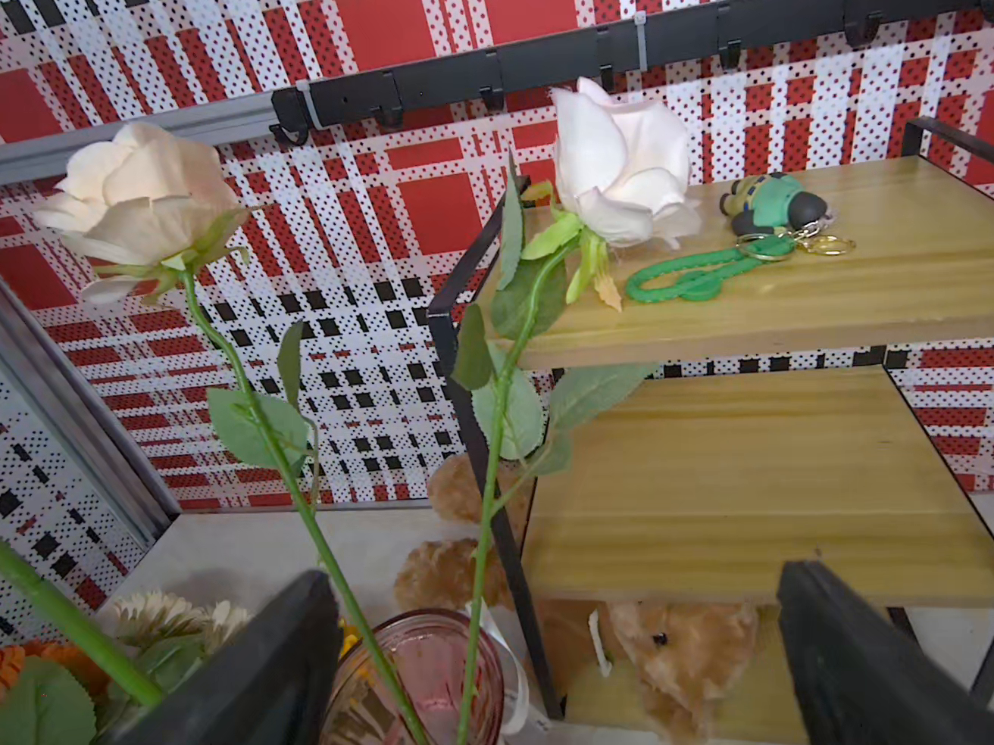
(1) How far forward is the thin leafy green stem at pixel (x=189, y=281), measured from the fingertips along where the gripper points in millimetres? Roughly is fine. Leave out the unit.
Solution: 170
(2) Q: lateral offset of the thin leafy green stem at pixel (x=189, y=281) from the end effector's fingertips. I need it in millimetres. Roughly is fine. Leave out the unit. Count right as positive.
Solution: -185
